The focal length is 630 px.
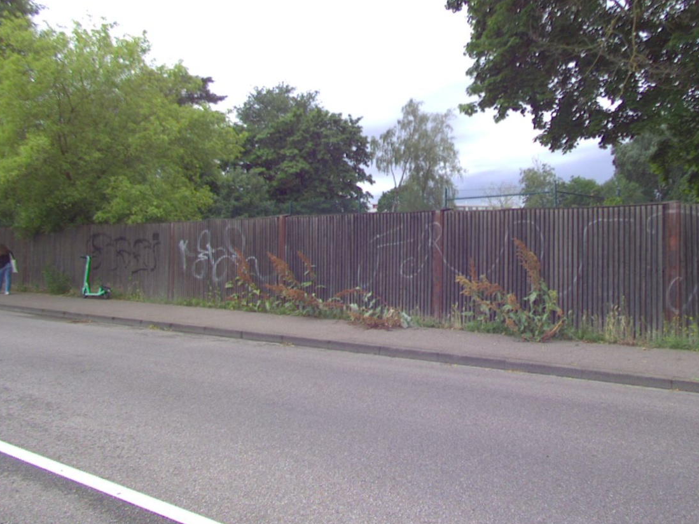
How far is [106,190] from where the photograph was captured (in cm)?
1852

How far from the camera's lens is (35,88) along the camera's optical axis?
56.5ft

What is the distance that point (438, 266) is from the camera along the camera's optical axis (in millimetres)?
11505

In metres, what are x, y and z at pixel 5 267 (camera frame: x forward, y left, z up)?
(19.60, 10.31, -0.14)

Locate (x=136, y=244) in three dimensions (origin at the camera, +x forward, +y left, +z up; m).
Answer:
(17.56, 5.78, 0.48)

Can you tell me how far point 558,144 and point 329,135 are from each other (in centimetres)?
4856

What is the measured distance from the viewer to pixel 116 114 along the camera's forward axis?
20.0 metres

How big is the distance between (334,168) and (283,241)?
5373 centimetres

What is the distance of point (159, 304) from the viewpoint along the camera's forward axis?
53.1 feet

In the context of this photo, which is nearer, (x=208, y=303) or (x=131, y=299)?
(x=208, y=303)

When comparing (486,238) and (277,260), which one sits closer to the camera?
(486,238)

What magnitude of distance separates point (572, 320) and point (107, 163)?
15.0m

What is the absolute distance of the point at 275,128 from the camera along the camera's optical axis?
217 feet

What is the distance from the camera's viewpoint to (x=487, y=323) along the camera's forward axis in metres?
10.9

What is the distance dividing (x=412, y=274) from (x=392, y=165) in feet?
223

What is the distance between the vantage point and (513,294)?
10.6 meters

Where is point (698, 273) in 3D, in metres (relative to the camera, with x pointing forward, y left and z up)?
(8.84, -4.98, -0.15)

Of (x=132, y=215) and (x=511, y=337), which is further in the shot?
(x=132, y=215)

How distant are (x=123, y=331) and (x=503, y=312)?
7.18 m

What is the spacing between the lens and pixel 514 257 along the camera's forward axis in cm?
1062

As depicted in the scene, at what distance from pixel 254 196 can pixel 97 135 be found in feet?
131

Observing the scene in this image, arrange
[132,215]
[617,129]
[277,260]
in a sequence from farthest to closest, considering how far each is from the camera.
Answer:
[132,215] > [617,129] > [277,260]

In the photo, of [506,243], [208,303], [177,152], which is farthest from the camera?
[177,152]
